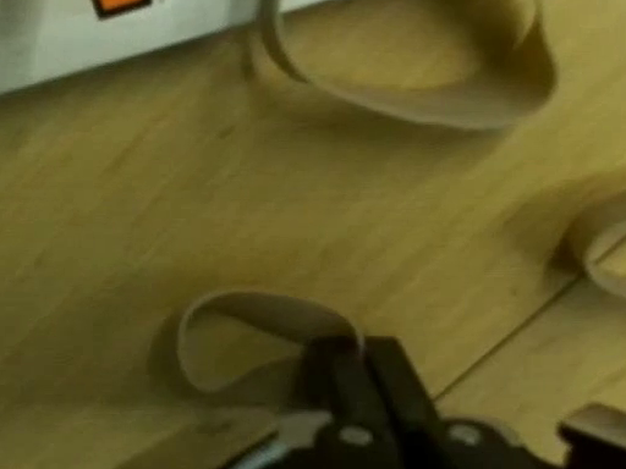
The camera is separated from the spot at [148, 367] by seven inches.
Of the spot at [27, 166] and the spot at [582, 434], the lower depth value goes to the spot at [582, 434].
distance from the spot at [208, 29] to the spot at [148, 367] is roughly three inches
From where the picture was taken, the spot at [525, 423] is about seven inches away.
